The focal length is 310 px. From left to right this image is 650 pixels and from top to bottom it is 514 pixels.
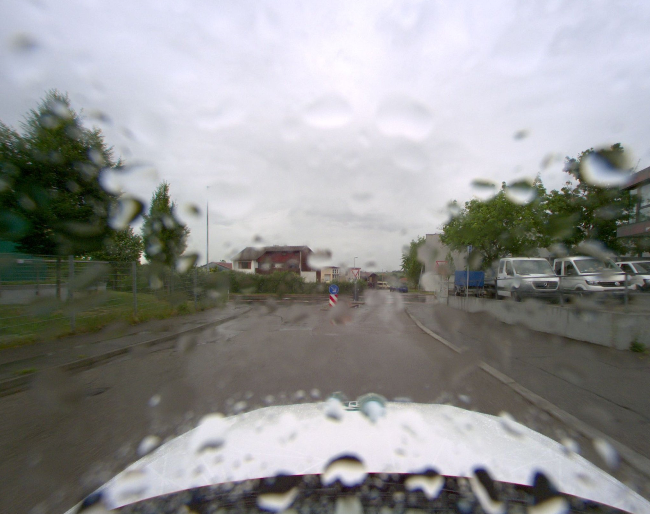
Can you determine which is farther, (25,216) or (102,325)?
(25,216)

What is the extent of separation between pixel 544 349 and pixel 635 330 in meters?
1.72

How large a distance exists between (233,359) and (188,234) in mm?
13882

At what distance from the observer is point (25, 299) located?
13266 mm

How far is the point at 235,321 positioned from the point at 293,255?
46055 mm

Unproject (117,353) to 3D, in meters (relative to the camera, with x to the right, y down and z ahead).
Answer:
(-4.55, 2.13, 7.17)

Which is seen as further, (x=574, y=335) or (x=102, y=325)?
(x=102, y=325)

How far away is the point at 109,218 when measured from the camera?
12.4 meters

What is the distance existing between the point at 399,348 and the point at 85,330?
8.79 meters

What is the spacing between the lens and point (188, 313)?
585 inches

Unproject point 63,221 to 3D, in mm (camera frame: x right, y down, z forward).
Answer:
(-8725, -1097, 11498)

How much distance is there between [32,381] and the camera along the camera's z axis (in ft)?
17.4

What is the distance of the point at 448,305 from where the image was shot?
18.2 m

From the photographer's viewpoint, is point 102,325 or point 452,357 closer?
point 452,357

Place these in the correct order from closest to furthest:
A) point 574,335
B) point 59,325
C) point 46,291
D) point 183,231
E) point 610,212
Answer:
point 574,335 < point 59,325 < point 46,291 < point 183,231 < point 610,212

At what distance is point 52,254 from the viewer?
1221 cm

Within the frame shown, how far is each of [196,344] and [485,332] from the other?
821 centimetres

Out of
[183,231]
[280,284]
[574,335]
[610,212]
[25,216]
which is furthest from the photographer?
[280,284]

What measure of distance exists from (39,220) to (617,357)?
16.0 metres

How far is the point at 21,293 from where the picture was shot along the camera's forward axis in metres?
13.2

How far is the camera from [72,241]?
11976 mm

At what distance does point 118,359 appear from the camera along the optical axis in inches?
271

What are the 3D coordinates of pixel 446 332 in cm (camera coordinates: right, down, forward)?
(377, 229, 909)
